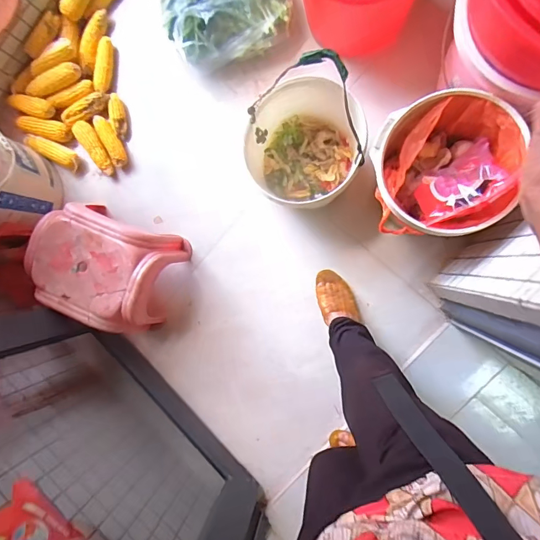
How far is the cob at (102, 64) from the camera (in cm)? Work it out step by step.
Edges: (108, 36), (101, 92)
Physical size ≈ 16.8 cm
Size in pixels = √((108 − 101)² + (92 − 36)²) = 56 px
Focal length ≈ 410 px
Distance from the camera = focal length × physical size / size in pixels = 410 × 16.8 / 56 = 123.0 cm
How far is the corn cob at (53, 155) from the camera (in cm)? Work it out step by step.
Edges: (24, 137), (80, 165)
Physical size ≈ 19.3 cm
Size in pixels = √((80 − 24)² + (165 − 137)²) = 63 px
Distance from the camera = focal length × physical size / size in pixels = 410 × 19.3 / 63 = 125.6 cm
